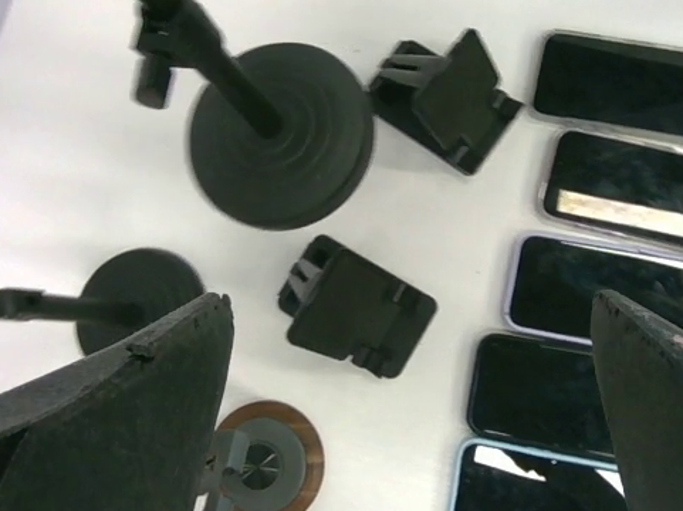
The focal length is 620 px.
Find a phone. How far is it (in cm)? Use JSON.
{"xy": [618, 83], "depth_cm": 48.1}
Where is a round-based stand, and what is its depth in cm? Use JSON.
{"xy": [145, 277], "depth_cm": 50.2}
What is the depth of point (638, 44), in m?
0.484
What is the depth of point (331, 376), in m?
0.477
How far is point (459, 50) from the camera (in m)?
0.406
